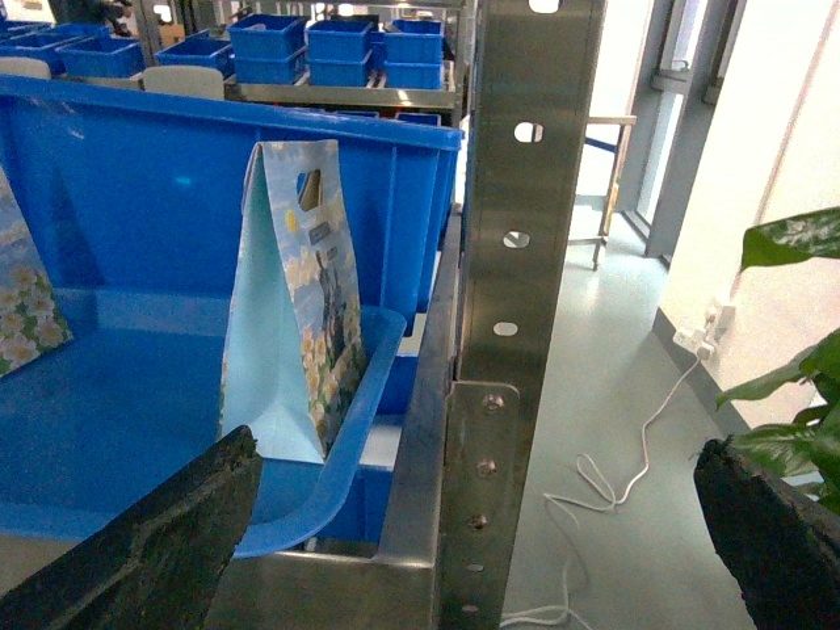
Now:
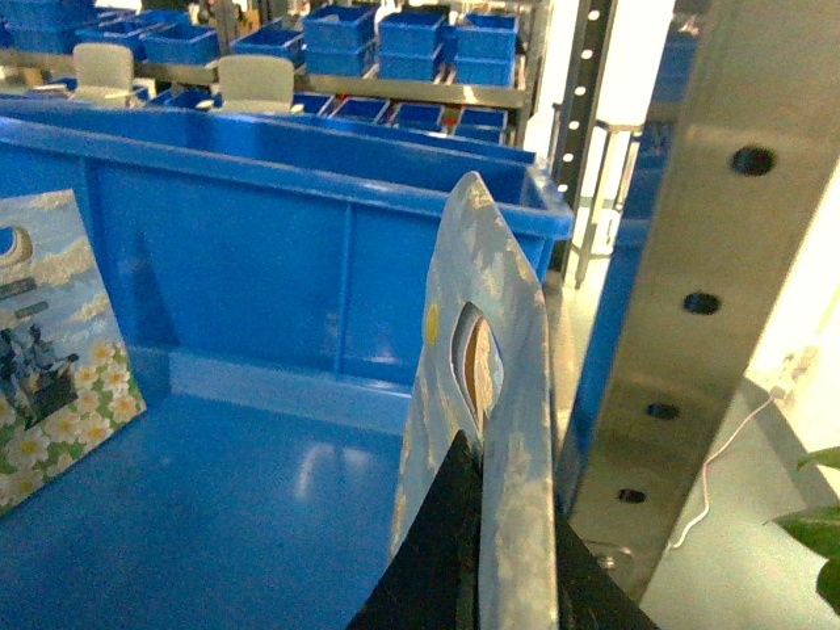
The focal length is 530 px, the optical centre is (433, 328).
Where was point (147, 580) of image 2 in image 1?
[77, 457]
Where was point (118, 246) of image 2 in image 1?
[36, 187]
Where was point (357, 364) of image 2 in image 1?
hidden
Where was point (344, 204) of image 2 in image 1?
[254, 130]
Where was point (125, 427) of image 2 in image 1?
[52, 351]
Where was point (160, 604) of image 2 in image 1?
[90, 472]
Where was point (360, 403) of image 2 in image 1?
hidden
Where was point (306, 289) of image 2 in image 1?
[226, 217]
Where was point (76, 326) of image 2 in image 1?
out of view
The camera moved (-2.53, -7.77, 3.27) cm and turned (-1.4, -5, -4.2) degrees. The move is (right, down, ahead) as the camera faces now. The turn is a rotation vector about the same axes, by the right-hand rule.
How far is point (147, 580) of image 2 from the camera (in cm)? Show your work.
Match in image 1: (77, 457)
Lens distortion: small
With the camera's turn undone = (77, 457) rotated by (1.4, 5, 4.2) degrees = (135, 414)
Shift in y = 414 - 580 = -166 px
Pixels from centre = 414 - 328 = 86 px
Depth = (focal length * move down - pixels from centre * move ahead) / shift = (530 * (-7.77) - 86 * 3.27) / (-166) = (-4118.1 - 281.22) / (-166) = -4399.32 / (-166) = 26.5 cm
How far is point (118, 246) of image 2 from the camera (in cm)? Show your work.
Match in image 1: (36, 187)
Lens distortion: small
With the camera's turn undone = (36, 187) rotated by (1.4, 5, 4.2) degrees = (112, 156)
Shift in y = 156 - 246 = -90 px
Pixels from centre = 156 - 328 = -172 px
Depth = (focal length * move down - pixels from centre * move ahead) / shift = (530 * (-7.77) - (-172) * 3.27) / (-90) = (-4118.1 - (-562.44)) / (-90) = -3555.66 / (-90) = 39.5 cm
